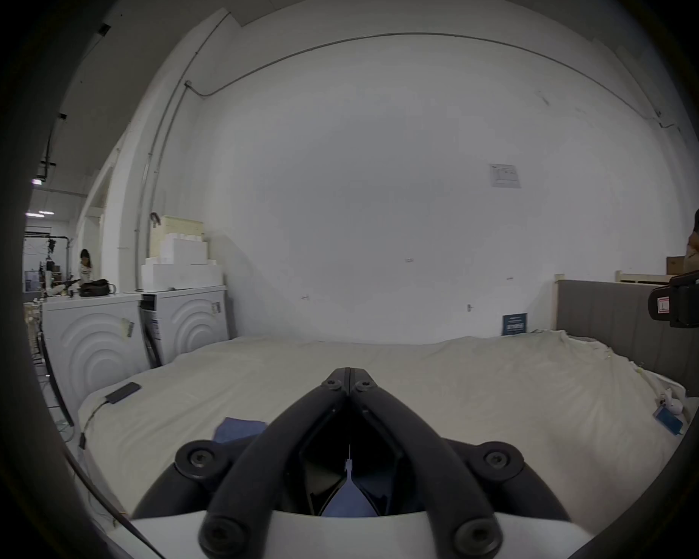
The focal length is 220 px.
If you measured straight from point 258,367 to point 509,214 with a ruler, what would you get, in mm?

1565 mm

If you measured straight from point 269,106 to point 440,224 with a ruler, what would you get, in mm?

1696 mm

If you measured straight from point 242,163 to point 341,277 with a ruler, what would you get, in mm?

1239 mm

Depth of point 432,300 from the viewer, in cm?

115.0 cm

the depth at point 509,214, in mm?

1015 mm

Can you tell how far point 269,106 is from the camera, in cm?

136.4 cm

